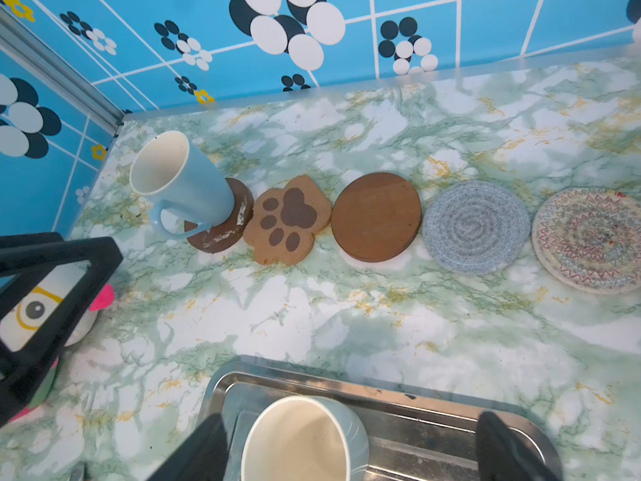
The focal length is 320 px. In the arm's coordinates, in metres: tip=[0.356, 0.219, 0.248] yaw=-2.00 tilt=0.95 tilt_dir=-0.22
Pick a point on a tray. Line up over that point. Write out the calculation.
Tray: pixel (411, 399)
Where the gripper would land: (412, 424)
Error right in the picture ≈ 0.002 m
Error up in the picture ≈ 0.020 m
Picture right, in the arm's axes = (cos(yaw), sin(yaw)) = (cos(-2.00), sin(-2.00)) = (-0.416, -0.909)
Picture up, in the arm's axes = (-sin(yaw), cos(yaw)) = (0.909, -0.416)
Move = error right * picture right + error up * picture up = 0.002 * (-0.416, -0.909) + 0.020 * (0.909, -0.416) = (0.017, -0.010) m
New position = tip + move = (0.356, 0.219) + (0.017, -0.010) = (0.373, 0.209) m
Length of the move = sqrt(0.017^2 + (-0.010)^2) = 0.01972 m
Lined up to begin with (within 0.02 m)? 0.01972 < 0.02, so yes
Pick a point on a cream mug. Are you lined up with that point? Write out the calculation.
Cream mug: pixel (297, 464)
Where the gripper would land: (412, 424)
Error right in the picture ≈ -0.096 m
Error up in the picture ≈ -0.030 m
Picture right, in the arm's axes = (cos(yaw), sin(yaw)) = (cos(-2.00), sin(-2.00)) = (-0.416, -0.909)
Picture up, in the arm's axes = (-sin(yaw), cos(yaw)) = (0.909, -0.416)
Move = error right * picture right + error up * picture up = -0.096 * (-0.416, -0.909) + (-0.030) * (0.909, -0.416) = (0.013, 0.100) m
New position = tip + move = (0.356, 0.219) + (0.013, 0.100) = (0.369, 0.319) m
Length of the move = sqrt(0.013^2 + 0.100^2) = 0.101 m
Lined up (within 0.02 m)? 0.101 >= 0.02, so no
